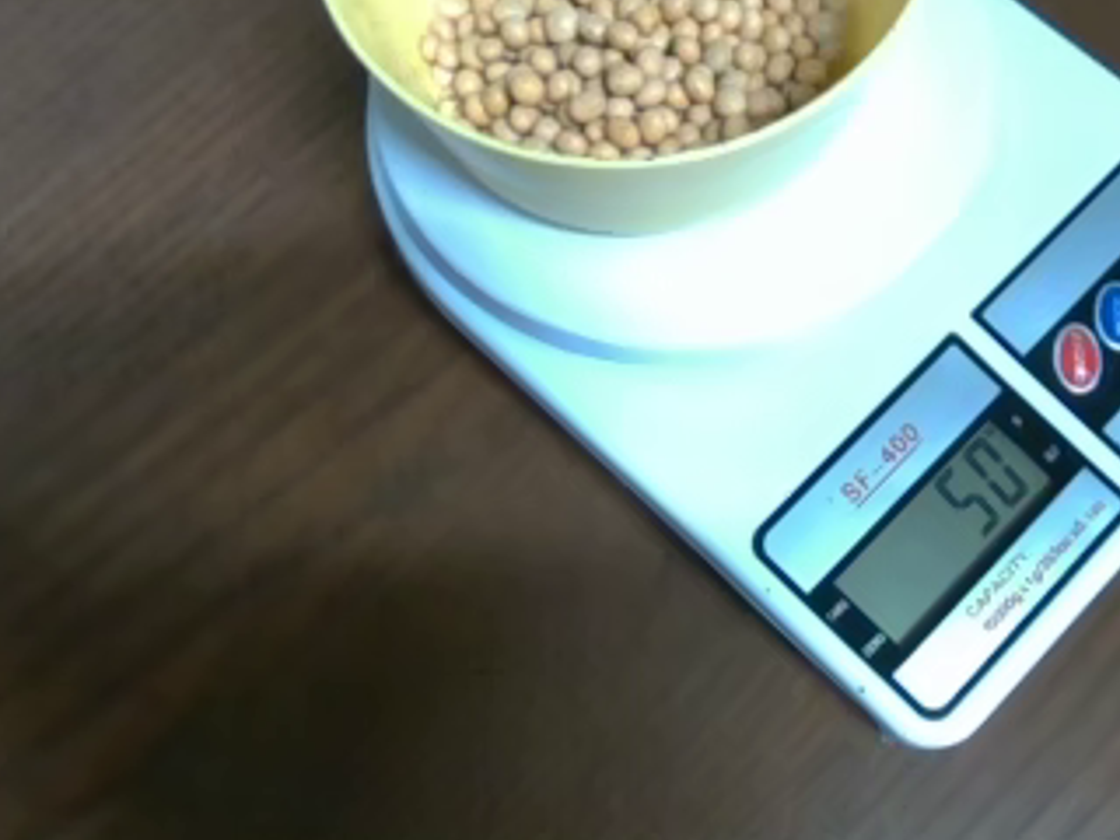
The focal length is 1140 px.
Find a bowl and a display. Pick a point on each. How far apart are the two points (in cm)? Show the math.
Bowl: at (386, 5), depth ≈ 22.0 cm
Display: at (978, 498), depth ≈ 24.7 cm
Gap across the image ≈ 15.4 cm
Depth gap = 24.7 - 22.0 = 2.7 cm
Total distance = √(gap across the image² + depth gap²) = √(15.4² + 2.7²) = 15.6 cm
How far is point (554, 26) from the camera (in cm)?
23.5
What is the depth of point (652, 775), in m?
0.247
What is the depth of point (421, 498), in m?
0.264
